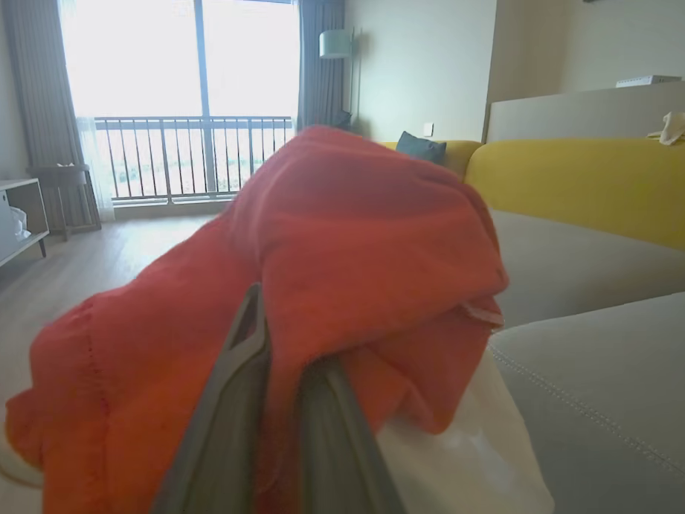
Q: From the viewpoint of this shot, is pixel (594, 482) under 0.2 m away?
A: No
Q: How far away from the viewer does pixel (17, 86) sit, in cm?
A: Around 244.6 cm
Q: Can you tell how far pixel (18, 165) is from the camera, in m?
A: Around 2.379 m
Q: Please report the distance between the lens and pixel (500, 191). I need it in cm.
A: Around 179.3 cm
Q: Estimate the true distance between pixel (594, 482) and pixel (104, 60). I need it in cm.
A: Around 398.6 cm
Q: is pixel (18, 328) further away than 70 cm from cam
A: Yes
